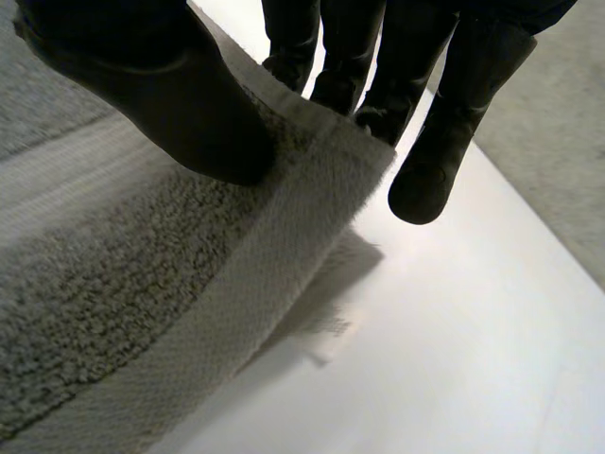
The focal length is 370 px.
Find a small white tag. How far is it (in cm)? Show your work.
Location: (333, 325)
Edge pixels: (314, 313), (346, 344)
Size in the image = √((346 − 314)² + (344 − 313)²) = 45 px
Real size ≈ 2.5 cm
Depth = focal length × real size ÷ size in the image = 370 × 2.5 ÷ 45 = 20.6 cm
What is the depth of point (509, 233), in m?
0.423
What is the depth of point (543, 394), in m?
0.285
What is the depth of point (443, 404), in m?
0.225
